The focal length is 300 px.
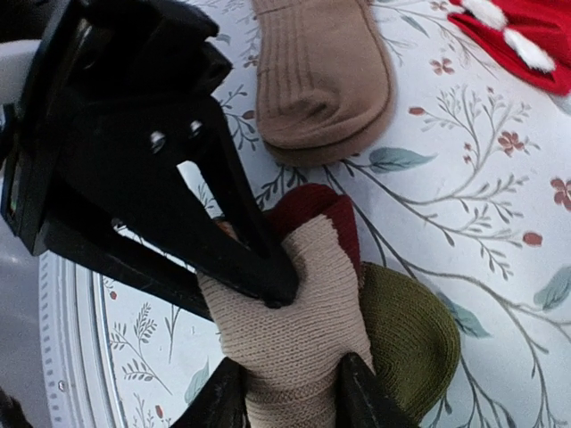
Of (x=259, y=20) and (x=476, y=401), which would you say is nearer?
(x=476, y=401)

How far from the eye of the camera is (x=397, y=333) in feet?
0.321

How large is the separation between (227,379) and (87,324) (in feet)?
0.603

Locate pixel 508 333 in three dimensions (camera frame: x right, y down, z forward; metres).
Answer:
(0.087, 0.048, 0.091)

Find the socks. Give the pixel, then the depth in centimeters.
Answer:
[299, 330], 8.5 centimeters

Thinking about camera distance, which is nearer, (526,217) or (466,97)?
(526,217)

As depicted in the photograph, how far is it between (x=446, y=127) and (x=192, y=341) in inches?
6.68

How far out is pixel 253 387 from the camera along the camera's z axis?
3.13 inches

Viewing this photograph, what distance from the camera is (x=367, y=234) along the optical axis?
0.130 meters

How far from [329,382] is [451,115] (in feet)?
0.424

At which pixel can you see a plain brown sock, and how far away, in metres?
(321, 71), 0.162 metres

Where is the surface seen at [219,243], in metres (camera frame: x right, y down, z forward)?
(-0.018, 0.009, 0.080)

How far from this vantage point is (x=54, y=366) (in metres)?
0.194

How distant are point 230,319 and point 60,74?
8.4 centimetres

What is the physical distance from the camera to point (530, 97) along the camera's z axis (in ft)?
0.372

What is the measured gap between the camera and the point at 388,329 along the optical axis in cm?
9.9

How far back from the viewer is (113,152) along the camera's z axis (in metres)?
0.060

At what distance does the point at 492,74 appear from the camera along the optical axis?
0.126 m

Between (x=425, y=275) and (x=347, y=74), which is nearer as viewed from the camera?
(x=425, y=275)
